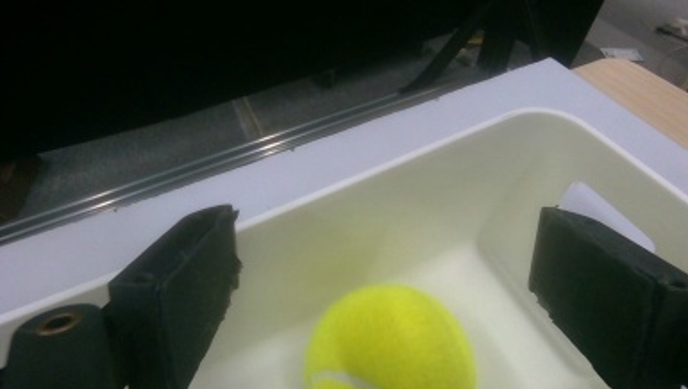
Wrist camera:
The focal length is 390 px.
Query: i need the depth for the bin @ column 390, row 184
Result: 151mm
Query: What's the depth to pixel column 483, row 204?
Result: 198mm
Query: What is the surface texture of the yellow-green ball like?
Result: Fuzzy, like felt
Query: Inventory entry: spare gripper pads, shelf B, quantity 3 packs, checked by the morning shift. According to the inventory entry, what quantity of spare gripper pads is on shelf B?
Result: 3 packs
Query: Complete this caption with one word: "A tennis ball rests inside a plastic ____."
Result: Bin
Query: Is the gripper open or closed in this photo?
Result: It is open
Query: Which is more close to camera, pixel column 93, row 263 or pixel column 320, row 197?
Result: Pixel column 320, row 197
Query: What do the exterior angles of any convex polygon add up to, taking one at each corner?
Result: They always add up to 360 degrees.
